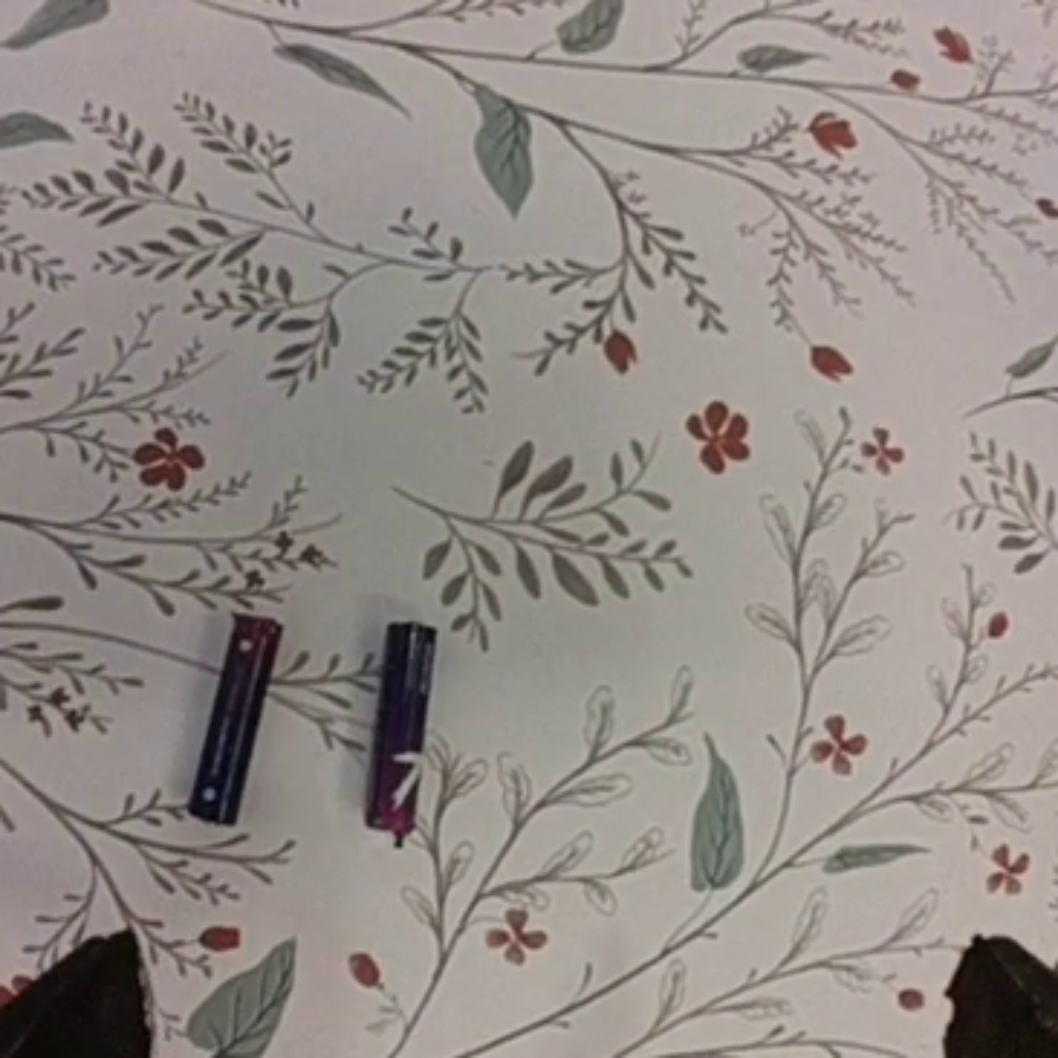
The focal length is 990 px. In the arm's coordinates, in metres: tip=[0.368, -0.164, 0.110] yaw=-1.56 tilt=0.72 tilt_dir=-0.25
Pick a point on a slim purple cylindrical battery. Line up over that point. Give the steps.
Slim purple cylindrical battery: at (397, 747)
Going straight down, the gripper lands at: (437, 874)
Error right in the picture ≈ -0.009 m
Error up in the picture ≈ 0.027 m
Picture right, in the arm's axes = (cos(yaw), sin(yaw)) = (cos(-1.56), sin(-1.56)) = (0.011, -1.000)
Picture up, in the arm's axes = (-sin(yaw), cos(yaw)) = (1.000, 0.011)
Move = error right * picture right + error up * picture up = -0.009 * (0.011, -1.000) + 0.027 * (1.000, 0.011) = (0.027, 0.009) m
New position = tip + move = (0.368, -0.164) + (0.027, 0.009) = (0.395, -0.155) m
Distance to move = sqrt(0.027^2 + 0.009^2) = 0.028 m
Lined up to begin with (within 0.02 m)? 0.028 >= 0.02, so no
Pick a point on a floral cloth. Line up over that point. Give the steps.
Floral cloth: at (854, 293)
Going straight down, the gripper lands at: (437, 874)
Error right in the picture ≈ 0.109 m
Error up in the picture ≈ 0.144 m
Picture right, in the arm's axes = (cos(yaw), sin(yaw)) = (cos(-1.56), sin(-1.56)) = (0.011, -1.000)
Picture up, in the arm's axes = (-sin(yaw), cos(yaw)) = (1.000, 0.011)
Move = error right * picture right + error up * picture up = 0.109 * (0.011, -1.000) + 0.144 * (1.000, 0.011) = (0.145, -0.107) m
New position = tip + move = (0.368, -0.164) + (0.145, -0.107) = (0.513, -0.271) m
Distance to move = sqrt(0.145^2 + (-0.107)^2) = 0.180 m
Lined up to begin with (within 0.02 m)? 0.180 >= 0.02, so no
